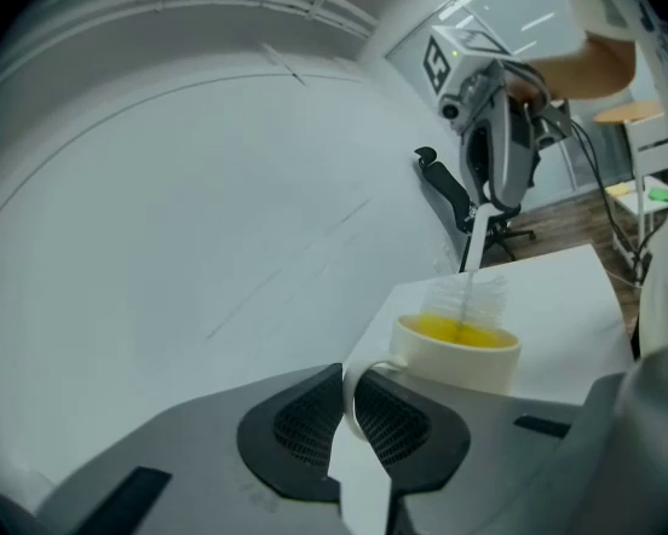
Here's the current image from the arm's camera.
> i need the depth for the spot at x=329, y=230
around 32.6 inches
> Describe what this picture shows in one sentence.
A gripper holds a white cup by its handle while a second gripper-like device holds a bristled brush in it, with a white wall and an office chair in the background.
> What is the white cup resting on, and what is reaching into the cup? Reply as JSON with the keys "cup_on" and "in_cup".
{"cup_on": "white table", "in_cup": "bristled brush"}
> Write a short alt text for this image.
Two grippers cleaning a white cup with a bristled brush at a white table.
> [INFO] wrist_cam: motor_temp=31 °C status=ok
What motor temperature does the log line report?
The log line reports a motor temperature of 31 °C.
